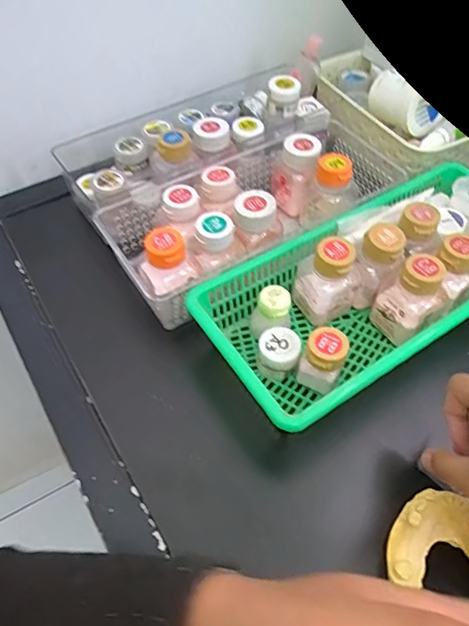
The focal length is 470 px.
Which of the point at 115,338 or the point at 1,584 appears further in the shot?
the point at 115,338

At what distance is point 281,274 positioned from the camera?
0.40m

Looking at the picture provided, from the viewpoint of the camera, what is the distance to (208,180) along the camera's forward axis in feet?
1.31

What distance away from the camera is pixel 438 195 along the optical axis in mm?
426

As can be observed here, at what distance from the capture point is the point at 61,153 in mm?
460

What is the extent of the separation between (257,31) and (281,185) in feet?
0.87

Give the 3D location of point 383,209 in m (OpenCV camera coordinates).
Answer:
(0.128, -0.089, 0.405)

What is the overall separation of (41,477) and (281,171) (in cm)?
86.8

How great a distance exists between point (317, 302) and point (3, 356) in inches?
22.11

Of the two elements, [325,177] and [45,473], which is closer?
[325,177]

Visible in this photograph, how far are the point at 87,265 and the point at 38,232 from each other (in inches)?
2.50

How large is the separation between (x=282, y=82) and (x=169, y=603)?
0.44 m

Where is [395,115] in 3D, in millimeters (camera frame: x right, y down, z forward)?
(164, -202, 483)

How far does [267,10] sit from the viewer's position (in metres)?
0.58

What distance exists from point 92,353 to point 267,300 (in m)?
0.29

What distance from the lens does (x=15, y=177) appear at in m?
0.49

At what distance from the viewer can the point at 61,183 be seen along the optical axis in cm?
49.3

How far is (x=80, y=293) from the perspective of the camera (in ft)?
1.81

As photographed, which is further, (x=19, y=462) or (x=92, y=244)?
(x=19, y=462)

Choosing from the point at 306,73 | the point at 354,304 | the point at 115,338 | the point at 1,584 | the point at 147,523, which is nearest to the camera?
the point at 1,584

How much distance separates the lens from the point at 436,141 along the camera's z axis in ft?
1.51

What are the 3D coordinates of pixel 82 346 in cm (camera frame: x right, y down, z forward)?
(-18.1, 4.0, 55.6)

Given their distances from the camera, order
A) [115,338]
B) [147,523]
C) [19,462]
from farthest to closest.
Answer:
[19,462], [115,338], [147,523]
